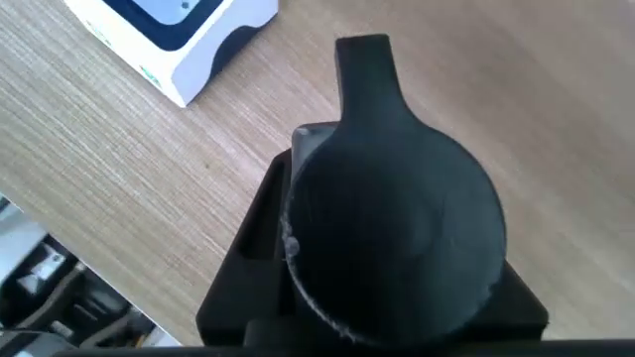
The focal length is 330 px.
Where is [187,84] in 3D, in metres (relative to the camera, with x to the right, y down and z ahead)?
(-0.088, -0.063, 0.219)

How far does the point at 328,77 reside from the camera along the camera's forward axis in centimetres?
26.4

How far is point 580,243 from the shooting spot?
0.28m

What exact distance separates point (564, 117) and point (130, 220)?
14.64 inches

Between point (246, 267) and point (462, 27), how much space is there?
29.7 centimetres

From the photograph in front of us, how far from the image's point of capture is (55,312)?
597 mm

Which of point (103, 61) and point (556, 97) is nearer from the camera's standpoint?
point (103, 61)

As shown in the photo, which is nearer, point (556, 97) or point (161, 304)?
point (161, 304)

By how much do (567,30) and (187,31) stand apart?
33.1 centimetres

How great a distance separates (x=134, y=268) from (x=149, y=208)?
0.143 ft

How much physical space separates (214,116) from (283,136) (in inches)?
2.14

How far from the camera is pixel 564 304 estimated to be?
27.5 cm

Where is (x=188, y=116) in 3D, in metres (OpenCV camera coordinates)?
(-0.098, -0.047, 0.246)

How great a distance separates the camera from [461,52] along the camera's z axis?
0.928 feet

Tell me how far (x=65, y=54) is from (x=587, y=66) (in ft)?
1.45

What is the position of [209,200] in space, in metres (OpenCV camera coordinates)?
(-0.080, 0.017, 0.243)

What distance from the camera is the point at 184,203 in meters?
0.24

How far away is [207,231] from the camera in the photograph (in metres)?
0.24

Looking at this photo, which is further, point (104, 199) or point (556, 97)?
point (556, 97)

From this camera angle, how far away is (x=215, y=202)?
24.3cm

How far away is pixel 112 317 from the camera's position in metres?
0.62
